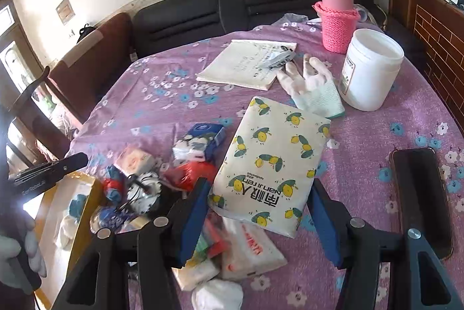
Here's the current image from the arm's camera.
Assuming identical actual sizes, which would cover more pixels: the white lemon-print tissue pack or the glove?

the white lemon-print tissue pack

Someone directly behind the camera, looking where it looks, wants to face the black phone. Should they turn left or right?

right

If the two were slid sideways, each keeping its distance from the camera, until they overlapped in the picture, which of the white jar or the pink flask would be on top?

the white jar

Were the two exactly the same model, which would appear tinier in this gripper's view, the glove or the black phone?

the glove

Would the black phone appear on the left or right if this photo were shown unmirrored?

right

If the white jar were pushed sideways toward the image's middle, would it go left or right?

left

